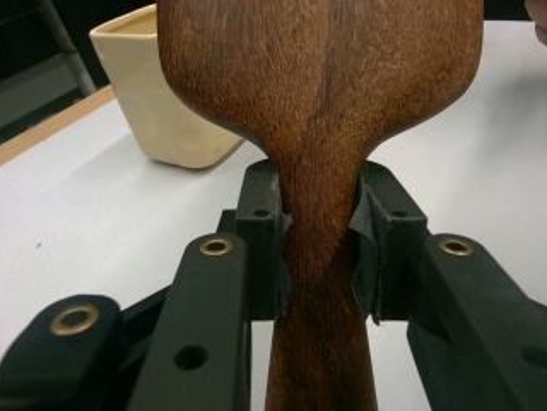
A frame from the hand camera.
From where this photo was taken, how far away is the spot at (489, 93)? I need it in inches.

about 13.3 inches

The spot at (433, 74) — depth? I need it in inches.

about 3.1 inches

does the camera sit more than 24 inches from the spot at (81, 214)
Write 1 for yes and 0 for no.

0

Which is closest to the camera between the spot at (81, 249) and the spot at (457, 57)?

the spot at (457, 57)

